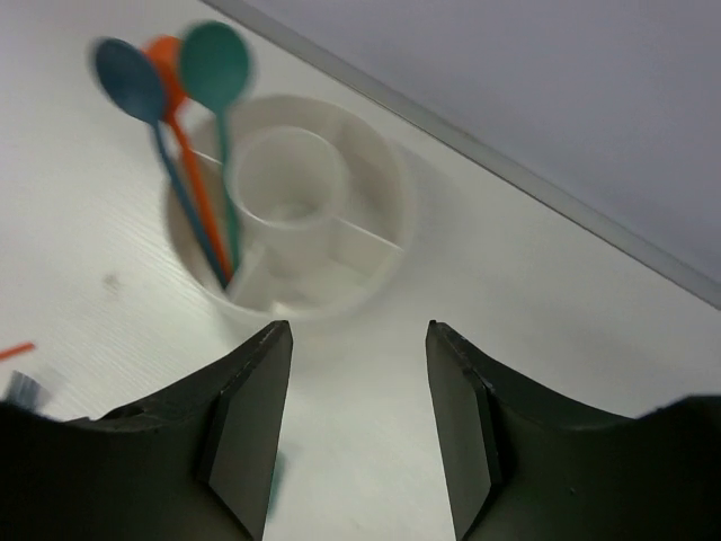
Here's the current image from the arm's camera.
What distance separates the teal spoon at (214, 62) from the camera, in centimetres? 21.1 centimetres
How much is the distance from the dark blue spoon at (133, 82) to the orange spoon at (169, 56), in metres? 0.021 metres
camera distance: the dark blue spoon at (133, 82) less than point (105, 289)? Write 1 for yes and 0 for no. 1
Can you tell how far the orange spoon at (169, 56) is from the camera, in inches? 8.2 inches
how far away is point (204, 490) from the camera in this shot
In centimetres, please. 7.0 centimetres
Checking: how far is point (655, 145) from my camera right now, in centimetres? 32.0 centimetres
